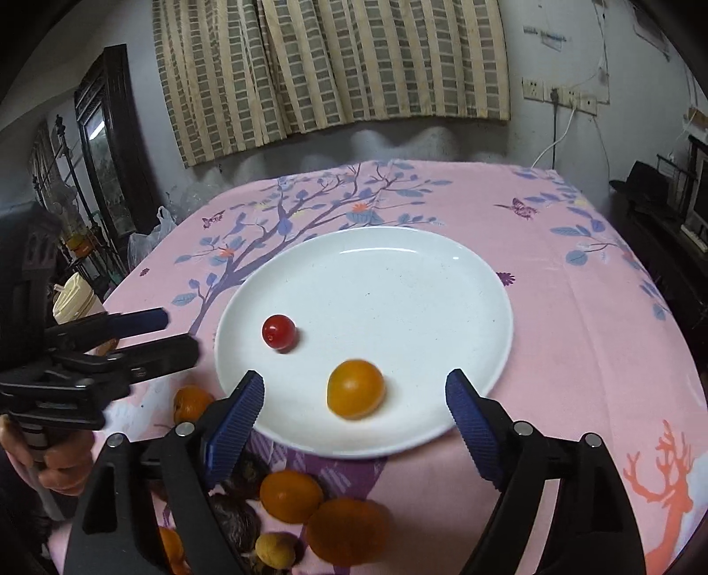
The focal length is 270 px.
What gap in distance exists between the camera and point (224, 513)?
0.118 metres

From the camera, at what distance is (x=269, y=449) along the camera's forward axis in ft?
0.563

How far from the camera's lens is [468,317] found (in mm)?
223

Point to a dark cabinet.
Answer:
(106, 146)

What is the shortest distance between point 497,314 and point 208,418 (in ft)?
0.680

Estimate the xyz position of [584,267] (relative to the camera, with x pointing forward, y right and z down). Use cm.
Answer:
(22.9, 26.2, -3.8)

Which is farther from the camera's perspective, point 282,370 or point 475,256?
point 475,256

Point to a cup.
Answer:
(73, 301)

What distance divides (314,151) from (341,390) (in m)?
1.068

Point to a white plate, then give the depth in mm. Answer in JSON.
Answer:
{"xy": [398, 274], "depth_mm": 283}

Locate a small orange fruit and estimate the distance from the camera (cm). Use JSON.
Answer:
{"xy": [355, 389], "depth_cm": 16.3}

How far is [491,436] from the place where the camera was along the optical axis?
2.77 inches

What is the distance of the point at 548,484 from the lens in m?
0.111

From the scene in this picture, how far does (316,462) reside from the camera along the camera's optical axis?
0.161m

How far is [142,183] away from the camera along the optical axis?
1096 millimetres

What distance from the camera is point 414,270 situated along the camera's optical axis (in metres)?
0.282

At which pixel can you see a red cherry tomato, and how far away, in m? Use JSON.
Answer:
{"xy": [278, 332], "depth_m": 0.224}

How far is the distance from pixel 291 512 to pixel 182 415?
0.120 metres

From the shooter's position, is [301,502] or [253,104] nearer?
[301,502]

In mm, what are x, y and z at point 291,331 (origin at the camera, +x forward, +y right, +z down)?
(230, -55, 26)

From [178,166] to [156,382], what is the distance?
1430mm

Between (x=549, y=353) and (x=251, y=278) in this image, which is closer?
(x=549, y=353)
